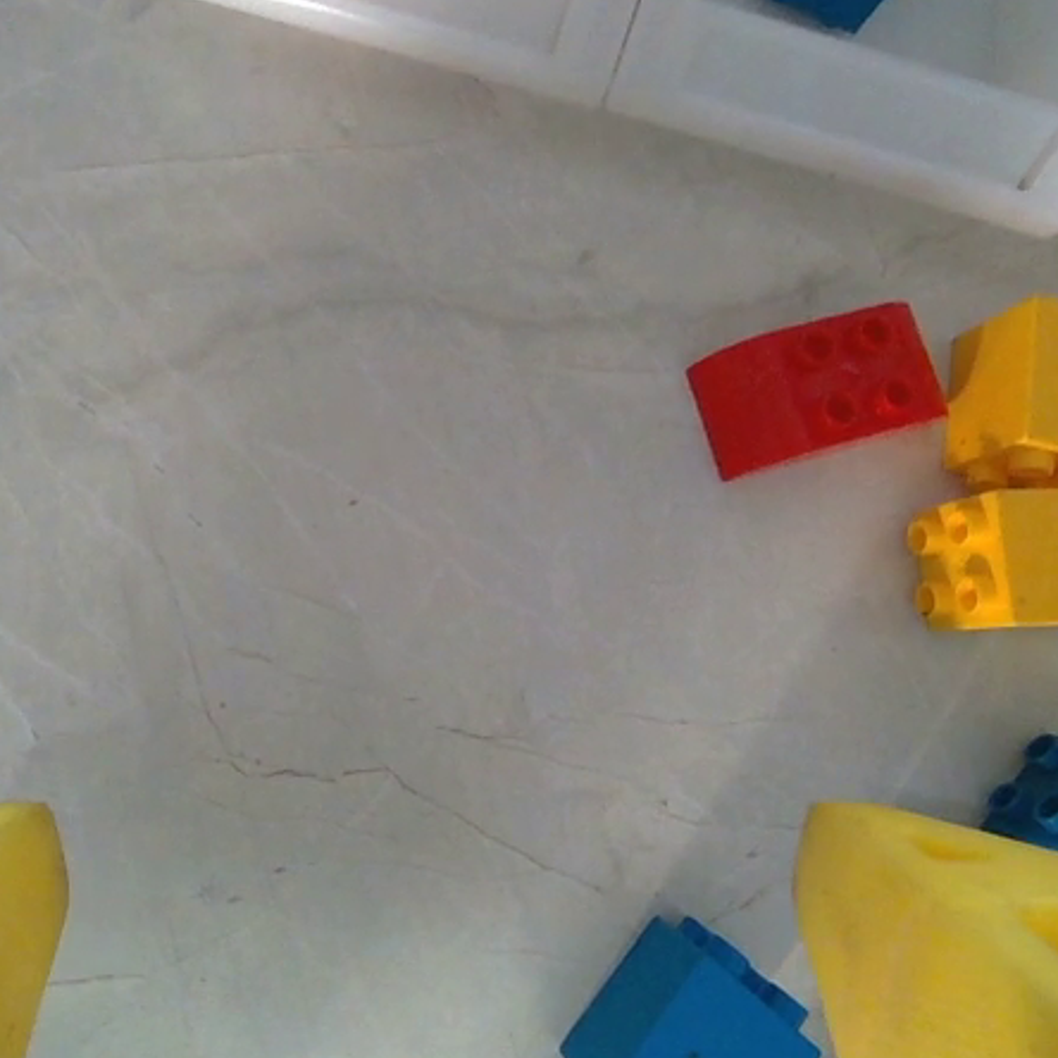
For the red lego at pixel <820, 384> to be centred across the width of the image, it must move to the left.
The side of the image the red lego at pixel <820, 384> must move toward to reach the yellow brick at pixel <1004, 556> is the right.
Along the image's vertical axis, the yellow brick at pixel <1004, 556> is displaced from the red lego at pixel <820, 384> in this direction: down.
